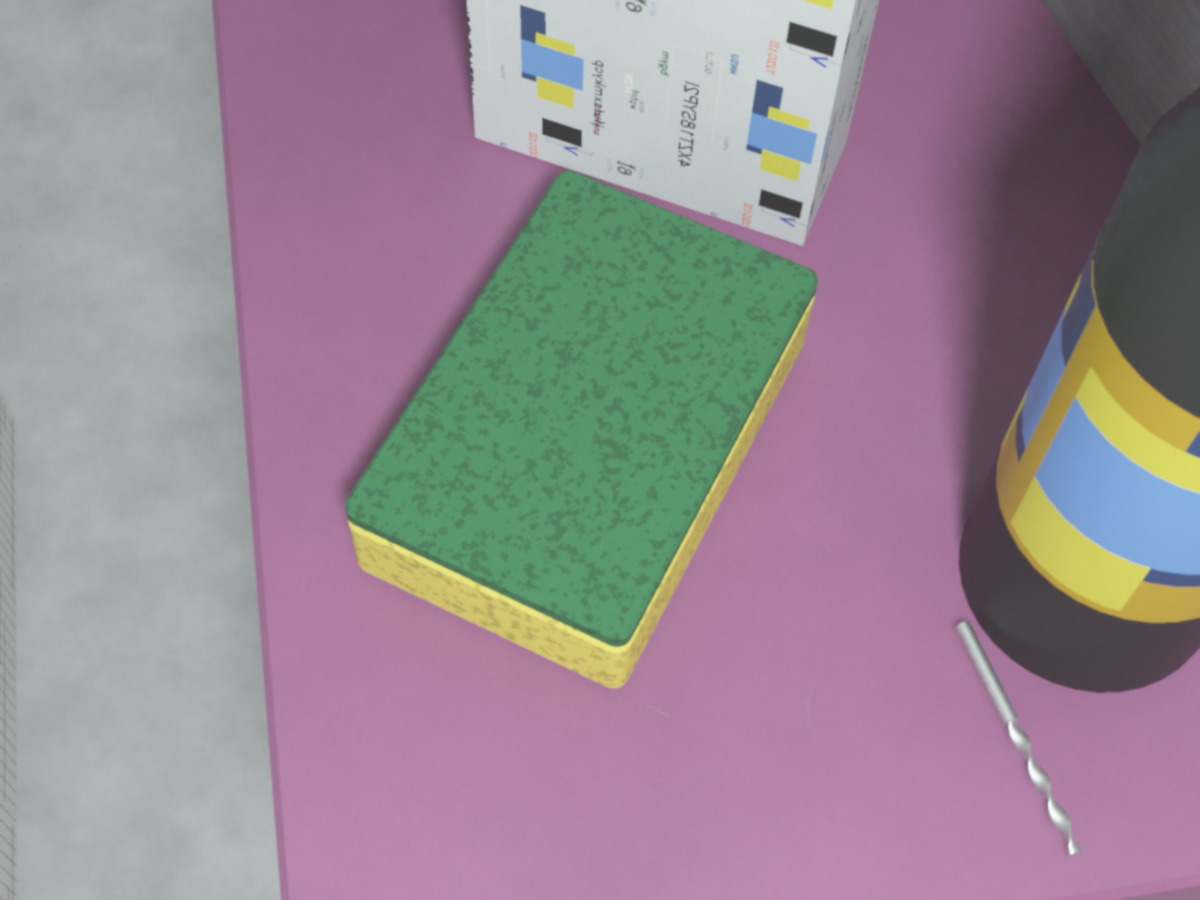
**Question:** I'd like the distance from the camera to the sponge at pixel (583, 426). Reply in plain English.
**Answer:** 15.1 in.

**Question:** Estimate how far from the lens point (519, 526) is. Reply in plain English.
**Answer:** Around 14.6 in.

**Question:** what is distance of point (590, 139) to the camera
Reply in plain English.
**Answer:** It's 17.4 in away.

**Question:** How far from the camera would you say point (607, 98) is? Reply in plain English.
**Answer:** Roughly 16.8 in from the viewpoint.

